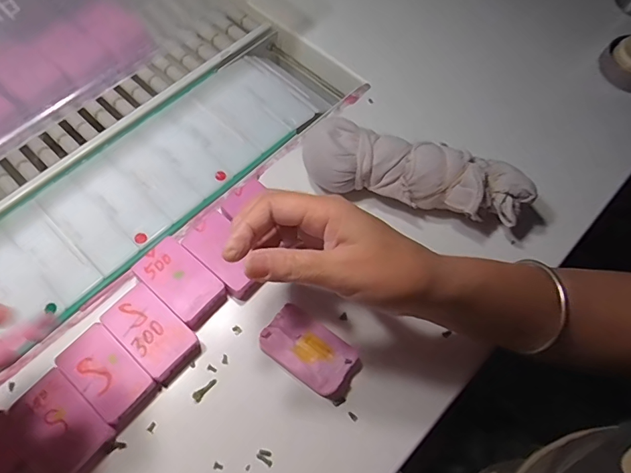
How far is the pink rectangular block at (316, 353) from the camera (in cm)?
36.0
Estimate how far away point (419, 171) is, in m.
0.38
